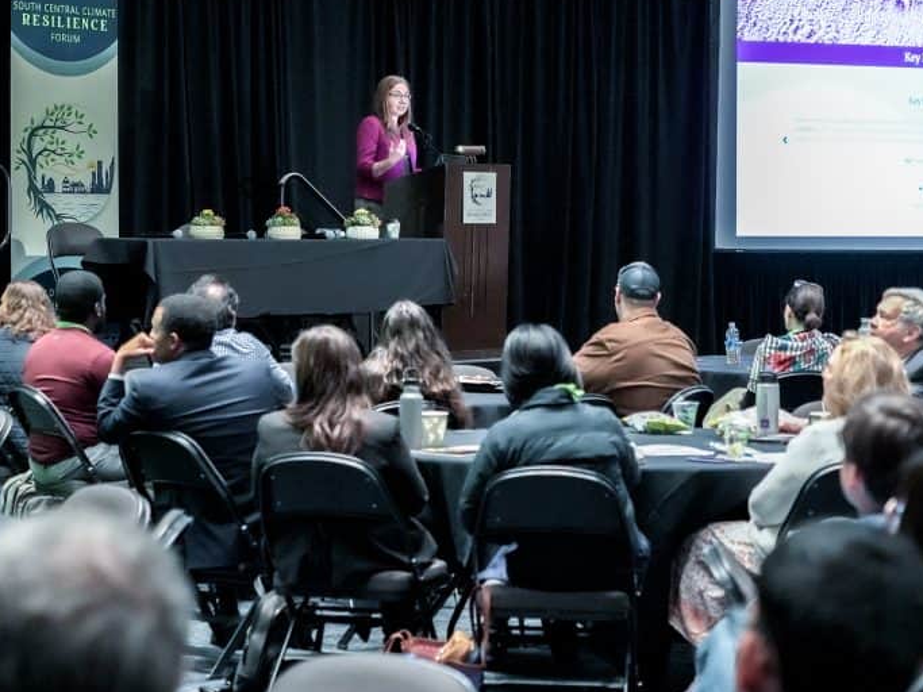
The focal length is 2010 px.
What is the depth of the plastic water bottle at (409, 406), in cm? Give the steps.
Edges: (411, 372), (411, 449)
Real size: about 24.4 cm
Size in the image = 449 - 372 = 77 px
Distance from the camera = focal length * real size / size in the image = 2010 * 24.4 / 77 = 636.9 cm
